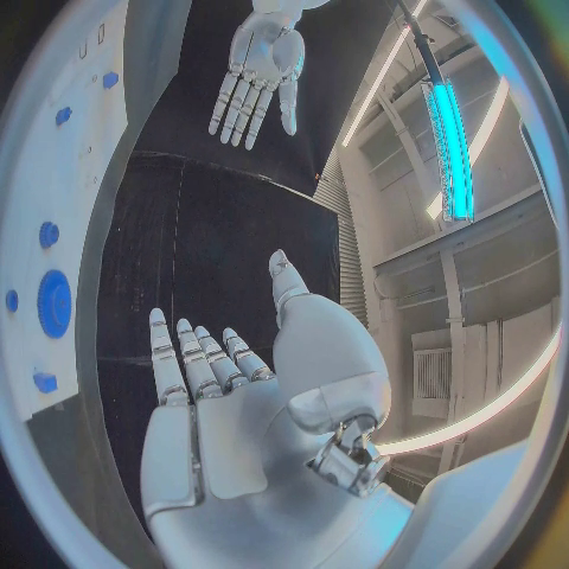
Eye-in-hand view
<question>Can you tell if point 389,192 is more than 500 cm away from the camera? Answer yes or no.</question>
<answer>No</answer>
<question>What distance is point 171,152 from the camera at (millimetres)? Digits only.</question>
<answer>576</answer>
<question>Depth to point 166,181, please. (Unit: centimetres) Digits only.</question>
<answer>57.5</answer>
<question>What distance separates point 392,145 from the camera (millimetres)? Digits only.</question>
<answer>1829</answer>
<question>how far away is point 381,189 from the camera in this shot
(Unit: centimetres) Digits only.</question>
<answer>226.3</answer>
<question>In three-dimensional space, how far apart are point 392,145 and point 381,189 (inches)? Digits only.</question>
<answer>25.9</answer>
